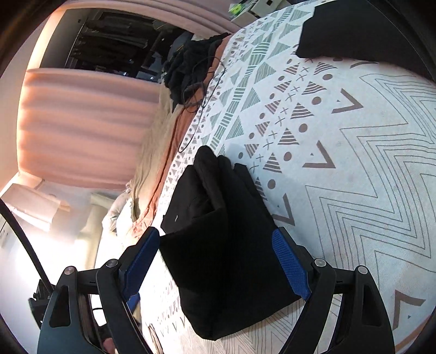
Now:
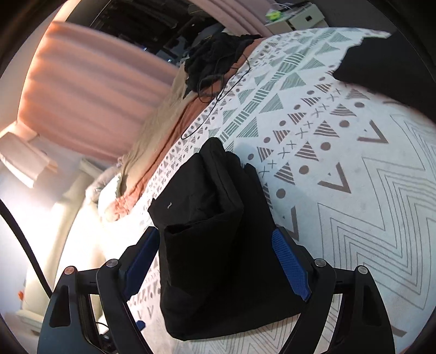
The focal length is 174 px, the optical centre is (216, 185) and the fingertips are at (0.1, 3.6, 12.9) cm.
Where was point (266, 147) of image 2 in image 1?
[252, 143]
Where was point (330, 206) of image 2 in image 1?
[318, 186]
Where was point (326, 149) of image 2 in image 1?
[304, 130]
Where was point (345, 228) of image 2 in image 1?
[336, 204]
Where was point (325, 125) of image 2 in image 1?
[299, 107]
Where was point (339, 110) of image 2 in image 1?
[310, 88]
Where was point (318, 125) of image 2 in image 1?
[293, 109]
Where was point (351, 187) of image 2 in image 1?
[335, 161]
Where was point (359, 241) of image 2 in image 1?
[353, 214]
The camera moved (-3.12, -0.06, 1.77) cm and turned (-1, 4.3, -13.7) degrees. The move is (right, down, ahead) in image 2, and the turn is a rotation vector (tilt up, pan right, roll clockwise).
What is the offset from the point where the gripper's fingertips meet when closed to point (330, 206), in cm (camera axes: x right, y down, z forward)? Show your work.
Same point in image 1: (318, 186)
Lens distortion: too large to triangulate
Depth ≈ 17.3 cm
Right of the camera ≈ 13.6 cm
Down from the camera ≈ 2.5 cm
From the fingertips = (right, down, depth) − fingertips = (13.6, 2.5, 17.3) − (0.1, 3.6, 12.9) = (13.5, -1.1, 4.4) cm
Between the fingers? no
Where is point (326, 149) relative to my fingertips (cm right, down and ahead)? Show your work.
Same point in image 1: (304, 130)
Lens distortion: too large to triangulate
Depth ≈ 20.8 cm
Right of the camera ≈ 15.6 cm
Down from the camera ≈ -5.2 cm
From the fingertips = (right, down, depth) − fingertips = (15.6, -5.2, 20.8) − (0.1, 3.6, 12.9) = (15.5, -8.8, 7.9) cm
Between the fingers? no
